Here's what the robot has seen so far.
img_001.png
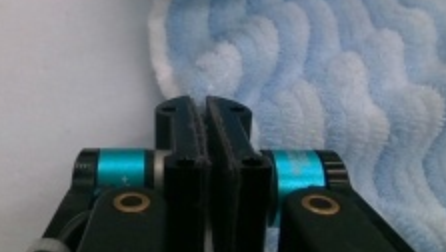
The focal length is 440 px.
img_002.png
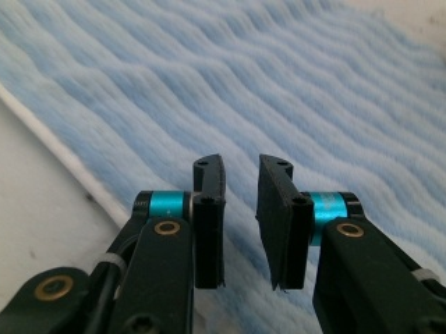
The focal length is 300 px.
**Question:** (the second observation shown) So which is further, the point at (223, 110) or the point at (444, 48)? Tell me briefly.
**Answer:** The point at (444, 48), I'd say.

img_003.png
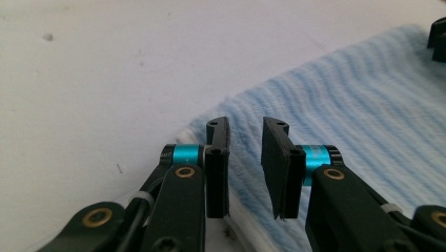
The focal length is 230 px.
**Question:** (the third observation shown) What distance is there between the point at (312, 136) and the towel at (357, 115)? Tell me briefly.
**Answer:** Around 48 millimetres.

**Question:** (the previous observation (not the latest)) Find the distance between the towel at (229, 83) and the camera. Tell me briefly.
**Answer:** Roughly 174 millimetres.

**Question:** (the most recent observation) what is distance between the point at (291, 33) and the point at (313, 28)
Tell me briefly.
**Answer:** Roughly 31 millimetres.

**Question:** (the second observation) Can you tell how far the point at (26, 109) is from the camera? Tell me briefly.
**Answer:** Close to 134 millimetres.

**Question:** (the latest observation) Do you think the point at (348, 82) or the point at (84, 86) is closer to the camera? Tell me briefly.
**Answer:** The point at (84, 86) sits closer.

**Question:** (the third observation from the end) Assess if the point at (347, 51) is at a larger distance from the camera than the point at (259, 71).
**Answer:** yes

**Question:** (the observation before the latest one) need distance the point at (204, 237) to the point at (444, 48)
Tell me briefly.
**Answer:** Somewhere around 287 millimetres.

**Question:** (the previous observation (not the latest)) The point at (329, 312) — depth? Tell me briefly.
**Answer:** Roughly 67 millimetres from the viewpoint.

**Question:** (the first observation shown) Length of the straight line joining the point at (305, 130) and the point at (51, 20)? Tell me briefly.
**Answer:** approx 96 millimetres

